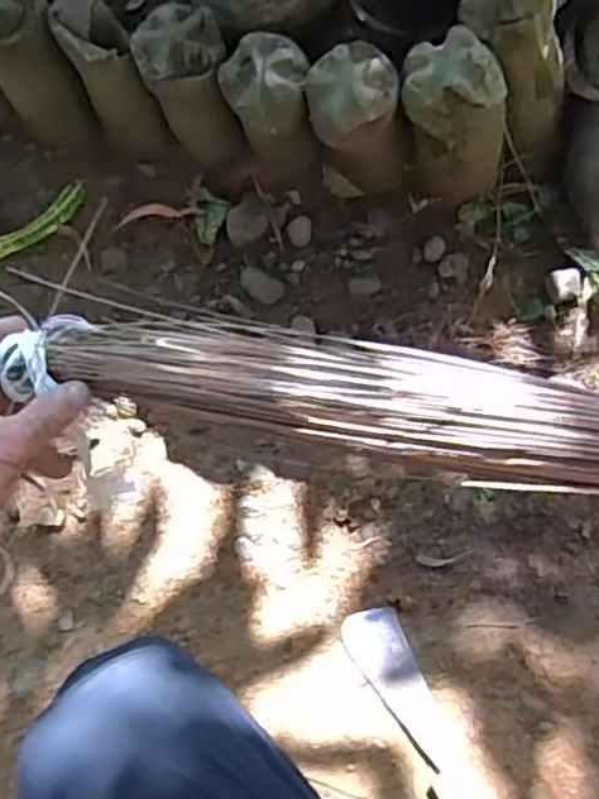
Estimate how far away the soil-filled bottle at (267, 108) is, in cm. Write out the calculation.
Edges: (243, 37), (313, 171)
Physical size ~ 16.5 cm
Apparent size = sqrt((313 - 243)**2 + (171 - 37)**2) = 151 px
Focal length ~ 770 px
Distance = focal length * physical size / apparent size = 770 * 16.5 / 151 = 84.1 cm
